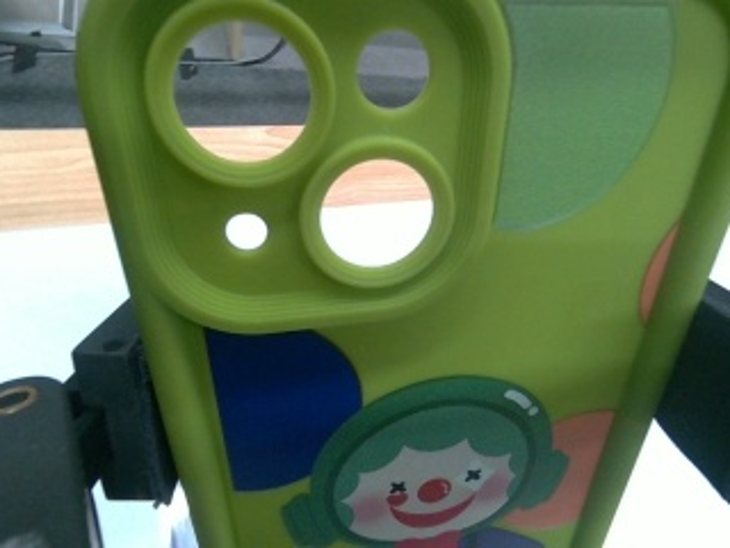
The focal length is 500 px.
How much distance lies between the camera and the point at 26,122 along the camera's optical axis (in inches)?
37.02

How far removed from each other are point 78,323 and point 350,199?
18.8 cm

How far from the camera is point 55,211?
28.8cm

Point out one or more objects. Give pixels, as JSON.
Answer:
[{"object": "green phone case", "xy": [432, 284]}]

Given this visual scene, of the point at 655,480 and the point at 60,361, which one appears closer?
the point at 60,361

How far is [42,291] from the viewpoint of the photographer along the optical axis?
0.826ft

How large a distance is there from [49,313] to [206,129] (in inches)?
7.05

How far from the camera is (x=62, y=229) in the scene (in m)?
0.271

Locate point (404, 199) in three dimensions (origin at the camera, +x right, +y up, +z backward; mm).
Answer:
(30, 55, -367)

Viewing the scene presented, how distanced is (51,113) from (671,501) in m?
1.133

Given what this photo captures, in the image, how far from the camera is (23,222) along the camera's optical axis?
0.920ft

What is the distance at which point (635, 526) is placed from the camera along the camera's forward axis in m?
0.258

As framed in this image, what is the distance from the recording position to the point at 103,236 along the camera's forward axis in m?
0.273

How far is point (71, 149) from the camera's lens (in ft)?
1.031

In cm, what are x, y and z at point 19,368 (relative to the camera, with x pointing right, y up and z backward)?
(-16.1, -4.4, -23.0)

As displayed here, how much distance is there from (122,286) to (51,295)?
33 mm
